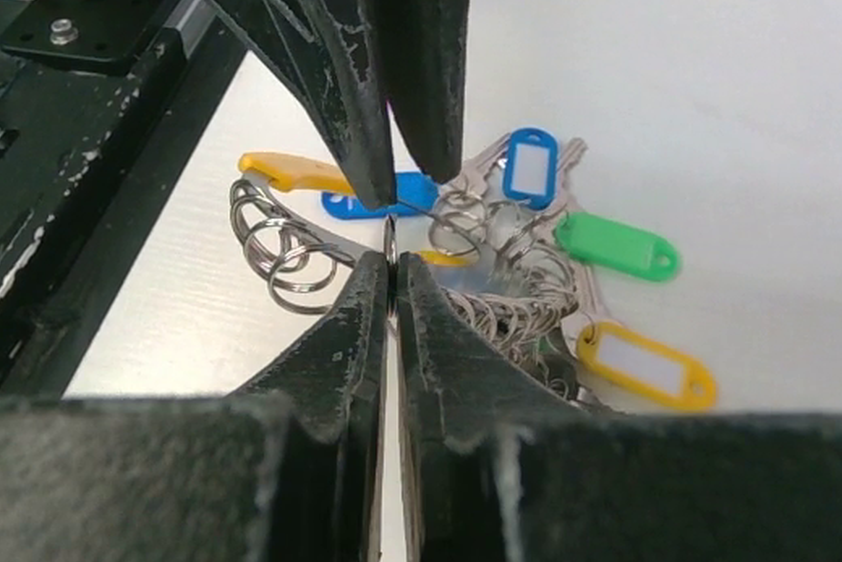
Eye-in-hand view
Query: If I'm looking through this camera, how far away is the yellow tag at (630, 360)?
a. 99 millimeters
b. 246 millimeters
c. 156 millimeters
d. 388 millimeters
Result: b.
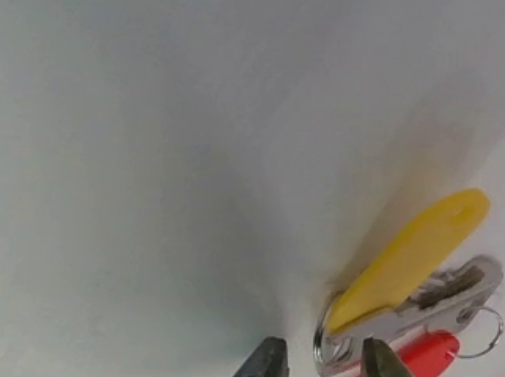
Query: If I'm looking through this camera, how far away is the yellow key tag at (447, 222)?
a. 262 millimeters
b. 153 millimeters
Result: b.
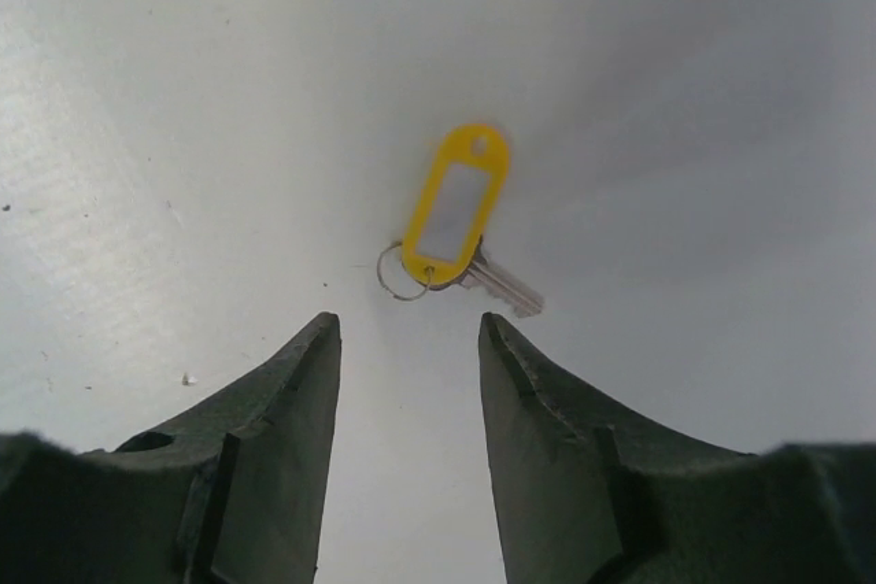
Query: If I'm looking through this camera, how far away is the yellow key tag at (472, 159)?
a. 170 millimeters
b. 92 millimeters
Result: a.
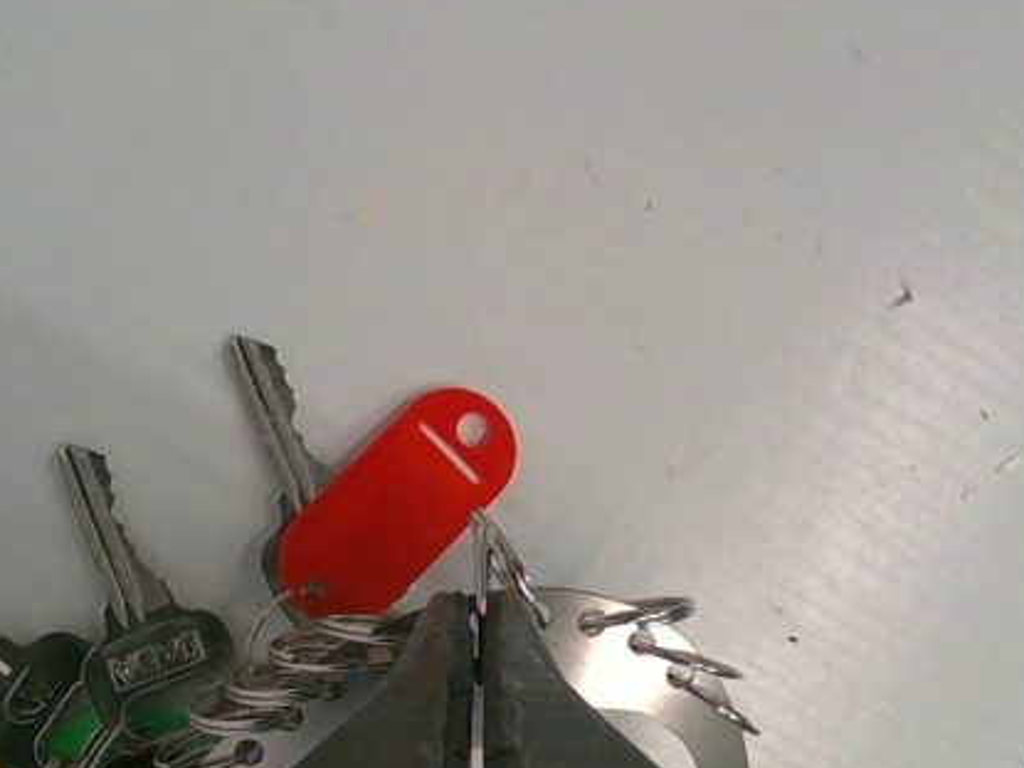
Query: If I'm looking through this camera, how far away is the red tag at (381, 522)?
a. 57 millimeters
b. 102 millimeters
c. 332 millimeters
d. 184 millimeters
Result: d.
